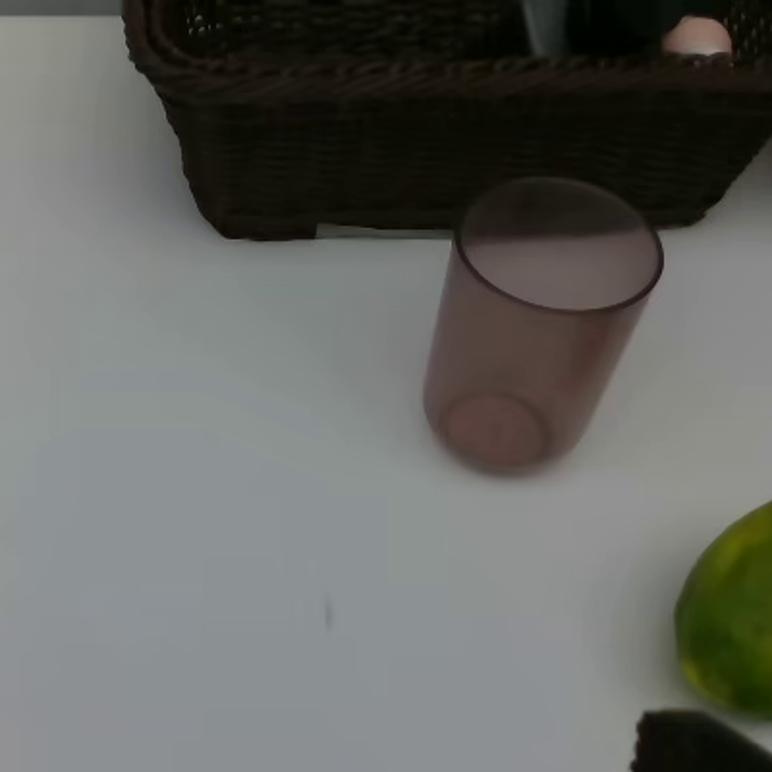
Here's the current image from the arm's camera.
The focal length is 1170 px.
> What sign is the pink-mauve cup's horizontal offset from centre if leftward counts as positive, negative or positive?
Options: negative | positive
negative
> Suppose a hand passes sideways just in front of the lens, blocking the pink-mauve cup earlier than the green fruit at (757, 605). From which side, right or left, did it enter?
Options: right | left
left
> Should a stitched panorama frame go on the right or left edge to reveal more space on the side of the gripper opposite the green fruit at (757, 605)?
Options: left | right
left
